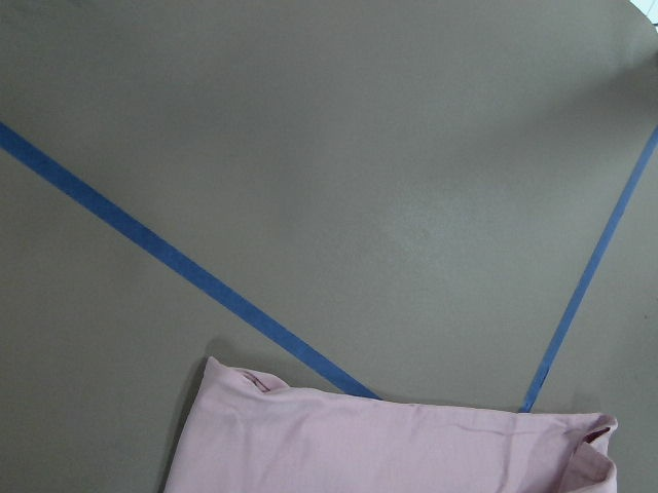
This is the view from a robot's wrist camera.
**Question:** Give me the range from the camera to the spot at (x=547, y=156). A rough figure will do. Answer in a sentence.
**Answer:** In this image, the depth of the spot at (x=547, y=156) is roughly 36 centimetres.

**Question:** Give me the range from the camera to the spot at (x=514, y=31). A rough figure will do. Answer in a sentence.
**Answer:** In this image, the depth of the spot at (x=514, y=31) is roughly 36 centimetres.

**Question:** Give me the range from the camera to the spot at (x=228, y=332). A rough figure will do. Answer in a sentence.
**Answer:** In this image, the depth of the spot at (x=228, y=332) is roughly 26 centimetres.

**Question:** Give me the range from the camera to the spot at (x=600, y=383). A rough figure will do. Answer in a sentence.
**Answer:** In this image, the depth of the spot at (x=600, y=383) is roughly 37 centimetres.

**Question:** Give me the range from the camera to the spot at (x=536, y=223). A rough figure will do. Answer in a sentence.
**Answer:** In this image, the depth of the spot at (x=536, y=223) is roughly 36 centimetres.

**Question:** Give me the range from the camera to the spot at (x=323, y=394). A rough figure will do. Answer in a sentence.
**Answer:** In this image, the depth of the spot at (x=323, y=394) is roughly 28 centimetres.

